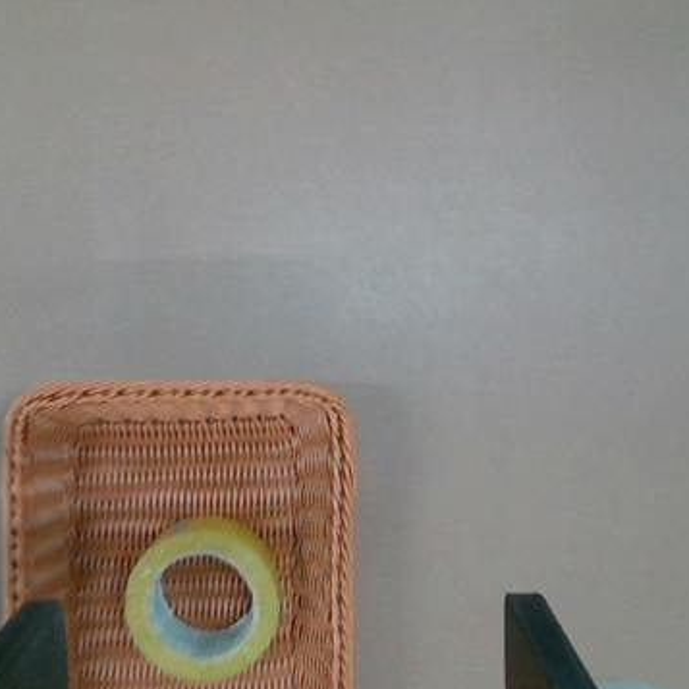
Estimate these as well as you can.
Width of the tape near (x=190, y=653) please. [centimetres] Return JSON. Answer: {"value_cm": 11.1}
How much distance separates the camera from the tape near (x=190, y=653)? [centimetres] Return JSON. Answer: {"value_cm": 54.7}
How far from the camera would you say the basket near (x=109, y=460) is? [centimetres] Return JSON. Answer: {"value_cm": 57.2}
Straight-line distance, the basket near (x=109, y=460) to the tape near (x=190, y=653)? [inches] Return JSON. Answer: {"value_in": 6.1}
